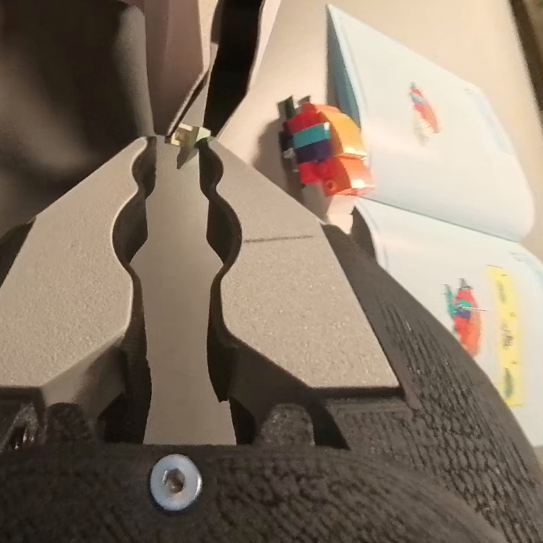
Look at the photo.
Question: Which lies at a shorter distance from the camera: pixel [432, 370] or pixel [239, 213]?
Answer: pixel [432, 370]

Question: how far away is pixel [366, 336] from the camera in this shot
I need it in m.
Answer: 0.080

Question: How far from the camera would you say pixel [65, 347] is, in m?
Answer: 0.069

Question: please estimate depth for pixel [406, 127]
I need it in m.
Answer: 0.264

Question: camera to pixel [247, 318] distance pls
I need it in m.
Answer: 0.079

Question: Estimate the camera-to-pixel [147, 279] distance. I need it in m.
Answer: 0.156

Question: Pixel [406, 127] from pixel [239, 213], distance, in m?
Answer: 0.200

